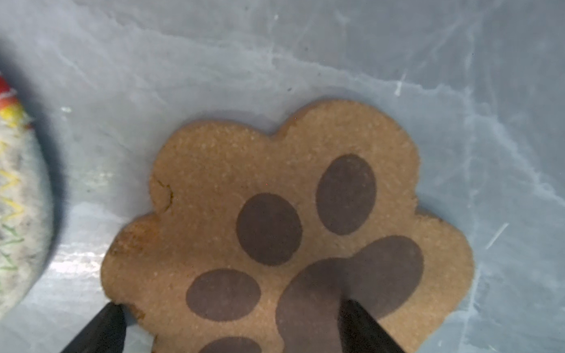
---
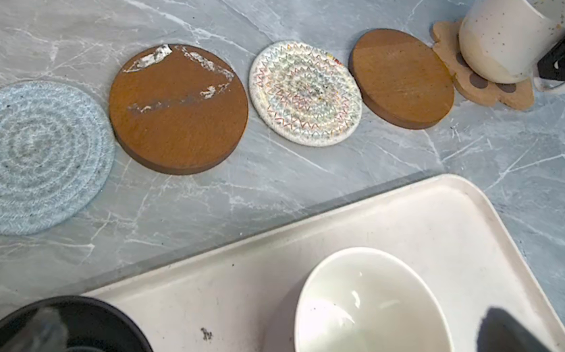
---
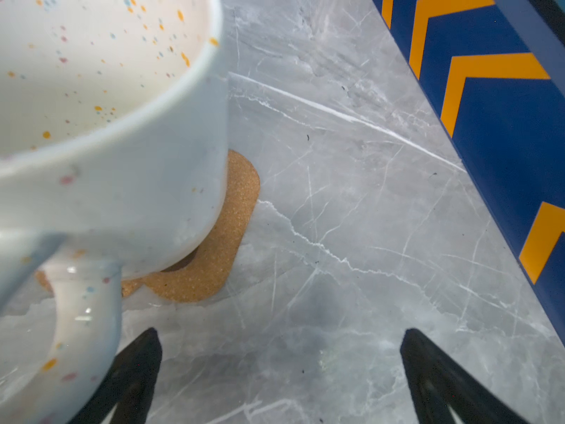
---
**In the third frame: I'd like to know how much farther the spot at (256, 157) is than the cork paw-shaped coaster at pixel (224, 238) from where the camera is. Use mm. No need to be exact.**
Around 25 millimetres.

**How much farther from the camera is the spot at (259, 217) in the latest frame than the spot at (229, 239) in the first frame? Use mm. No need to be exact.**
69 millimetres.

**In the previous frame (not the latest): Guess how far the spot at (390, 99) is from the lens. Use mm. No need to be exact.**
Around 423 millimetres.

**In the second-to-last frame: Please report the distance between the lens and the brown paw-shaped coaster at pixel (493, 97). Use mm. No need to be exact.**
Around 474 millimetres.

